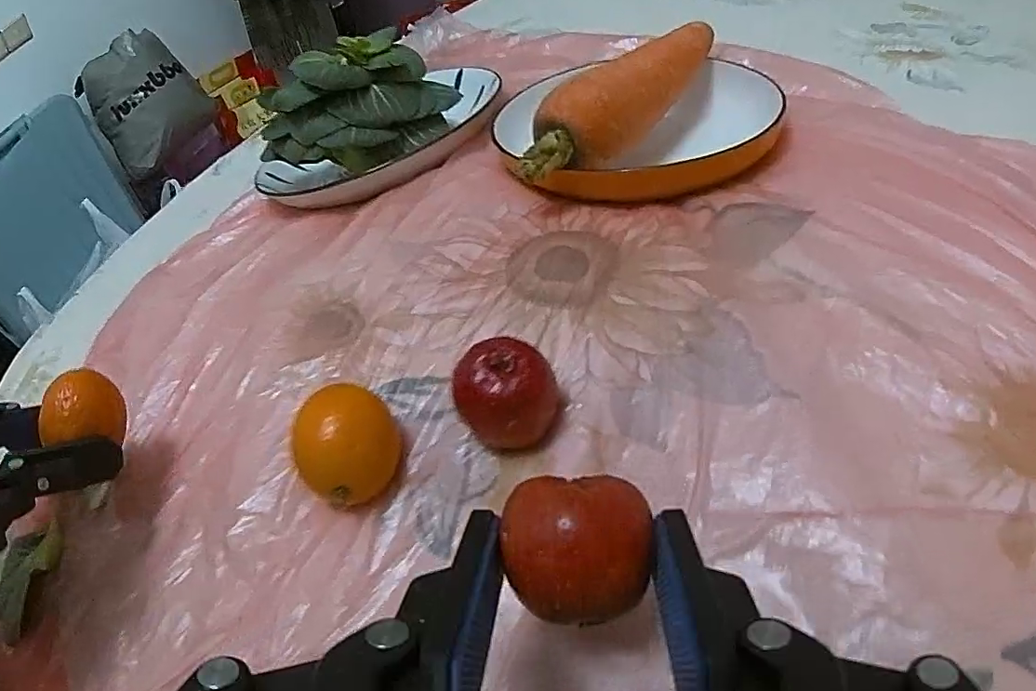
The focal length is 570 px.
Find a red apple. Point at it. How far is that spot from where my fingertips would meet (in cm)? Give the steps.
Where the fingertips would meet: at (581, 534), depth ≈ 12.9 cm
Red apple: at (577, 558), depth ≈ 10.2 cm
Forward = object depth − fingertip depth = 10.2 − 12.9 = -2.7 cm
Right of the fingertips ≈ -0.1 cm
Down from the fingertips ≈ -0.3 cm
Straight-line distance = √(forward² + right² + down²) = √((-2.7)² + (-0.1)² + (-0.3)²) = 2.7 cm
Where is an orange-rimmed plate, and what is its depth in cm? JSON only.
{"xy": [723, 126], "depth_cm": 28.9}
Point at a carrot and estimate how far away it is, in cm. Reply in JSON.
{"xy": [626, 93], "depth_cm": 27.1}
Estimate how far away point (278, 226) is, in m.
0.32
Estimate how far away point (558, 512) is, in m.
0.11
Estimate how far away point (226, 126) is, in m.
1.32
